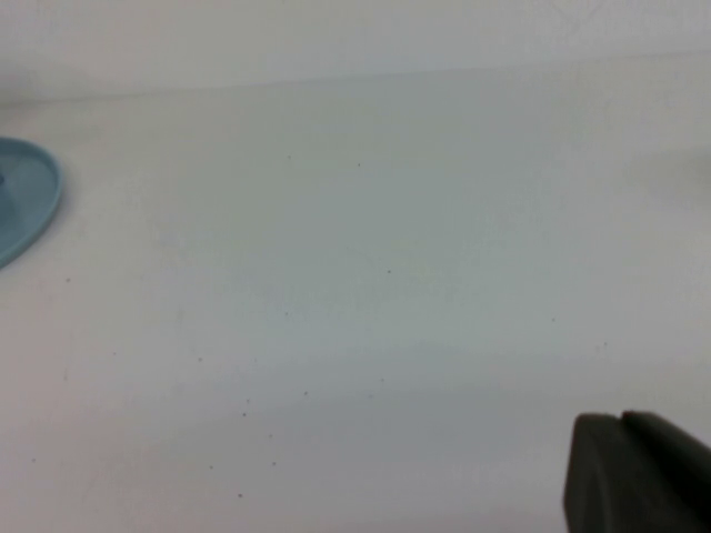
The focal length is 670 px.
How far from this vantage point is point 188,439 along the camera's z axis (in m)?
0.31

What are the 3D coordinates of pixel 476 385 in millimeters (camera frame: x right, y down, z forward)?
(61, 53, 319)

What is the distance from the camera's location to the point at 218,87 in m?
0.53

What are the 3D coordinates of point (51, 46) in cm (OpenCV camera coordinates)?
(-22.1, -17.2, 50.9)

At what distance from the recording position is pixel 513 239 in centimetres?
38.8

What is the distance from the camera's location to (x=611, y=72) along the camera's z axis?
0.51 meters

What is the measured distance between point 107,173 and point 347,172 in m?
0.16

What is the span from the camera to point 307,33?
49.4cm

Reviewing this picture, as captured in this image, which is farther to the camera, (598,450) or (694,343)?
(694,343)

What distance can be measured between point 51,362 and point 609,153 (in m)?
0.35

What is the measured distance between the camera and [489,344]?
0.34 metres

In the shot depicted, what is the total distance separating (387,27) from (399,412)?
303 mm

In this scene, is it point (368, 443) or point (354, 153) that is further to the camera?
point (354, 153)

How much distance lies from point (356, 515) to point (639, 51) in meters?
0.41

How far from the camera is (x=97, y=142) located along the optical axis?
485 mm

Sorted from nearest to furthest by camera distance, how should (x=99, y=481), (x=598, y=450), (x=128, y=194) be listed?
(x=598, y=450) < (x=99, y=481) < (x=128, y=194)

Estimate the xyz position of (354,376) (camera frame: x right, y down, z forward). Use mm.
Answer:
(4, 50, 326)

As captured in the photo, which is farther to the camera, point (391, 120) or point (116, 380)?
point (391, 120)

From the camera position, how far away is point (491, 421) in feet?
1.00

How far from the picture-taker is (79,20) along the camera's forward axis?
1.626ft

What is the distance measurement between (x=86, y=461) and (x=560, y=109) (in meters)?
0.38

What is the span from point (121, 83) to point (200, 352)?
11.11 inches

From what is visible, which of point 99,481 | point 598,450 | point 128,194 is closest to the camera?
point 598,450
